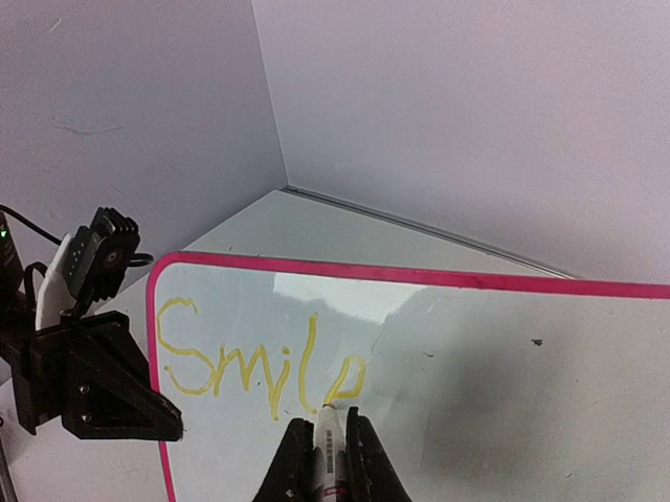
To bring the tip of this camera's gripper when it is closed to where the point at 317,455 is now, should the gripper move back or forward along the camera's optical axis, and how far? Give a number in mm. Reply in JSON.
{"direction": "back", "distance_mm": 20}

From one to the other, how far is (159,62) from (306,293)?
59.2cm

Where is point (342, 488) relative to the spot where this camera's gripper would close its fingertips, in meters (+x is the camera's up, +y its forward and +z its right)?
(0.003, -0.031, 0.001)

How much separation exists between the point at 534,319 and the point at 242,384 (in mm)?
128

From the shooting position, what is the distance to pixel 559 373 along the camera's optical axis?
0.11 metres

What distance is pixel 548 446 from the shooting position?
0.11m

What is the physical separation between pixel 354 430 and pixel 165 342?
0.13 metres

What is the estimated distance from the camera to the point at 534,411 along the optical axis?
116mm

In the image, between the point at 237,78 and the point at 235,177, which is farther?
the point at 235,177

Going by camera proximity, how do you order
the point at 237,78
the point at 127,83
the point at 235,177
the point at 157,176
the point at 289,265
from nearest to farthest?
the point at 289,265
the point at 127,83
the point at 157,176
the point at 237,78
the point at 235,177

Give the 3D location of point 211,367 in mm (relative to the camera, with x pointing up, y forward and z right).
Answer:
(-56, 164, -56)

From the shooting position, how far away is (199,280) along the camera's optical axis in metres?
0.16

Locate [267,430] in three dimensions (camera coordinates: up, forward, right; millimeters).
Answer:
(-84, 156, -28)

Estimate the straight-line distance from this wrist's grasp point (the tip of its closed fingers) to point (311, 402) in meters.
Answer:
0.06

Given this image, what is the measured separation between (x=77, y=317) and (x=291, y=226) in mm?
510

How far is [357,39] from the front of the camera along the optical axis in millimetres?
522

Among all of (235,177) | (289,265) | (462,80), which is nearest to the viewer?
(289,265)

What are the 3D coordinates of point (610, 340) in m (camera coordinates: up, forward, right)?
(-0.033, 0.106, 0.108)

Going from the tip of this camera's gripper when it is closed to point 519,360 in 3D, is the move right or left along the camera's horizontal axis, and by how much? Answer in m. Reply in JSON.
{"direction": "right", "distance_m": 0.069}

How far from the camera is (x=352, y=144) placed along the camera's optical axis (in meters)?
0.67

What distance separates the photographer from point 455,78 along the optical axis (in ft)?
1.50

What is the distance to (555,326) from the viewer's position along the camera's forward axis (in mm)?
113

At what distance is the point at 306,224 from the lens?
684mm

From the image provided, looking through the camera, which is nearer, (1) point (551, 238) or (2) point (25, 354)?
(2) point (25, 354)

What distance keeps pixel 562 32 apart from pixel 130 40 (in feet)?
2.09

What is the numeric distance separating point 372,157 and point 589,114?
387 mm

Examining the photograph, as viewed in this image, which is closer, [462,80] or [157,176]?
[462,80]
